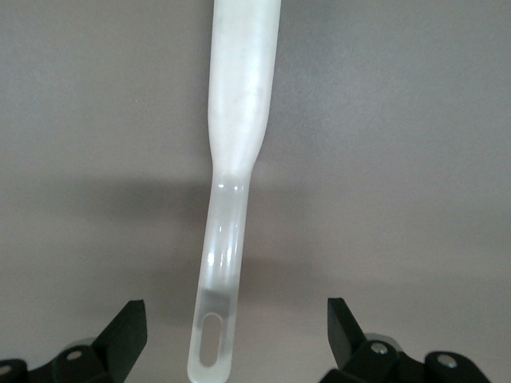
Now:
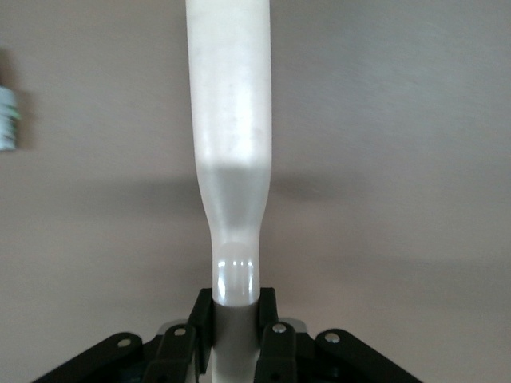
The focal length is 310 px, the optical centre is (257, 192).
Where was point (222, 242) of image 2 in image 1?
moved
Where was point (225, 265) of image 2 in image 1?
moved
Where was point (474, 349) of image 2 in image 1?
[267, 266]
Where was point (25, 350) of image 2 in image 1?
out of view
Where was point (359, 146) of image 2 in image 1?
[170, 55]
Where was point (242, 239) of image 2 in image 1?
moved
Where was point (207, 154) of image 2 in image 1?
moved
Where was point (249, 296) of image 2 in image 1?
moved
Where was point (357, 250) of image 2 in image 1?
[165, 160]
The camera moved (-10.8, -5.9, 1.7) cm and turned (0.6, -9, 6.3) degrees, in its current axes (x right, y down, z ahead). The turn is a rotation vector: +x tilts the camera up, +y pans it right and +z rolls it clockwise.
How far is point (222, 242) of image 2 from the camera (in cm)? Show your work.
Match in image 1: it moved, so can't triangulate
Depth by eye ≈ 14.7 cm
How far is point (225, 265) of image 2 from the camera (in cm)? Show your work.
Match in image 1: it moved, so can't triangulate
Depth by eye ≈ 14.4 cm
